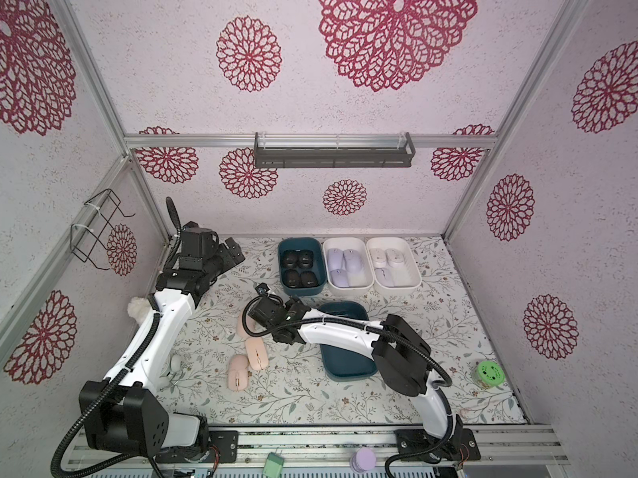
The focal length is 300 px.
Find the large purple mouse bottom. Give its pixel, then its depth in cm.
(354, 259), 112.1 cm
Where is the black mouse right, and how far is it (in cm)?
(288, 257), 113.0 cm
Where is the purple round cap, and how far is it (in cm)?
(363, 460), 65.8 cm
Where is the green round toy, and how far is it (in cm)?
(489, 373), 83.0 cm
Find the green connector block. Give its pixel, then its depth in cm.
(274, 463), 71.1 cm
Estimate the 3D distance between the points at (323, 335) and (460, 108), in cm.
80.3
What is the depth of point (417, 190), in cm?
112.0
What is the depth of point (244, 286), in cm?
107.9
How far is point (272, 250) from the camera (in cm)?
119.5
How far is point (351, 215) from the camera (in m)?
1.21
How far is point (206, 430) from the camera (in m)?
0.68
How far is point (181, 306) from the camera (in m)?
0.52
